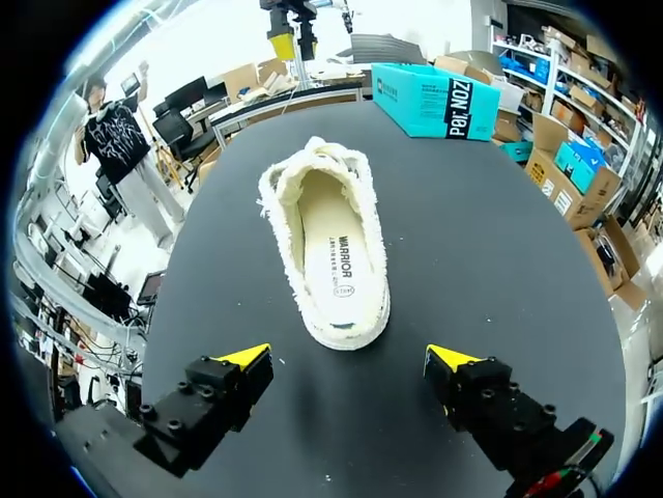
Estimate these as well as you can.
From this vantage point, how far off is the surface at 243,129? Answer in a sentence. The depth at the surface at 243,129 is 22.5 inches.
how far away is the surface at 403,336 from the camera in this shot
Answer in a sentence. The surface at 403,336 appears at a camera distance of 7.0 inches.
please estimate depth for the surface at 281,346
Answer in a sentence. In camera coordinates, the surface at 281,346 has a depth of 7.3 inches.
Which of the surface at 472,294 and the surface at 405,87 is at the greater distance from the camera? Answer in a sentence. Comparing the surface at 405,87 and the surface at 472,294, the more distant object is the surface at 405,87.
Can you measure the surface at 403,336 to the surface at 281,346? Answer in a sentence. The actual distance between the surface at 403,336 and the surface at 281,346 is close to 4.3 inches.
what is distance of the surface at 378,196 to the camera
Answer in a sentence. The camera sees the surface at 378,196 at a depth of 11.1 inches.
